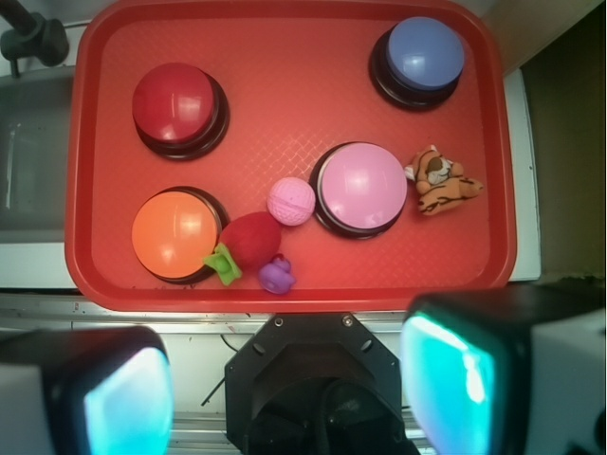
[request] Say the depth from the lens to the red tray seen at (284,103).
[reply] 11.6 inches
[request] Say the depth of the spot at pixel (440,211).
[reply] 11.5 inches
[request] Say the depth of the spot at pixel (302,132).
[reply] 11.6 inches
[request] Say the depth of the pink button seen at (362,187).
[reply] 10.0 inches
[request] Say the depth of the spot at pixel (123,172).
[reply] 11.4 inches
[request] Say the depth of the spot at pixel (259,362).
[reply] 10.2 inches
